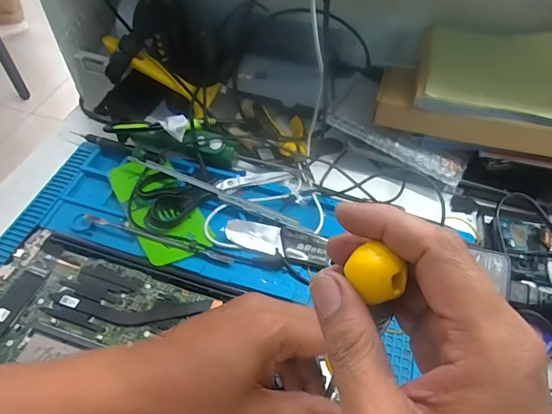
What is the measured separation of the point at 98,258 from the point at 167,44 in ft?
0.929

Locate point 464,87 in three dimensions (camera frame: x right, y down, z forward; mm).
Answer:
(194, -123, 423)

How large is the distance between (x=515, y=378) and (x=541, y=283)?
13.06 inches

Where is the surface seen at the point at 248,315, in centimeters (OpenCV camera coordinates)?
(-1.7, 6.7, 25.3)

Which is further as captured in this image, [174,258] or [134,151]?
[134,151]

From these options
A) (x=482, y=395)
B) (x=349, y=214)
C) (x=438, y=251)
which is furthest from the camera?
(x=349, y=214)

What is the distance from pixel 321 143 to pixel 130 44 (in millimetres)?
259

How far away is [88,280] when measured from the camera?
392 mm

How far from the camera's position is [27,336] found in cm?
35.7

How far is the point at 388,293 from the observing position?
174 mm

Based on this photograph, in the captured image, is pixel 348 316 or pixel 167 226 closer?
pixel 348 316

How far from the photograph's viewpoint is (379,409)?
148 millimetres

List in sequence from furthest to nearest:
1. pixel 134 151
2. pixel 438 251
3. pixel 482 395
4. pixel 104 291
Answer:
pixel 134 151 → pixel 104 291 → pixel 438 251 → pixel 482 395

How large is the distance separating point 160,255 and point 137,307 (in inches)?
2.20

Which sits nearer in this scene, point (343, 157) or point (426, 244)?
point (426, 244)

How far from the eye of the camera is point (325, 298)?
17.9 centimetres

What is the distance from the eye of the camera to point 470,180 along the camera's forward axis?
466 millimetres

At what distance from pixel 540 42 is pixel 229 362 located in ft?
1.488

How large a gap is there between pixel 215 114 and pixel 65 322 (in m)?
0.278

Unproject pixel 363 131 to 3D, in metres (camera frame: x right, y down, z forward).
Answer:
(0.101, -0.087, 0.478)

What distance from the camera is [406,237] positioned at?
16.4 cm

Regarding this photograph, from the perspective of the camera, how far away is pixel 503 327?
0.141 m

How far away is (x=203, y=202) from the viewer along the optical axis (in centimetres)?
44.7
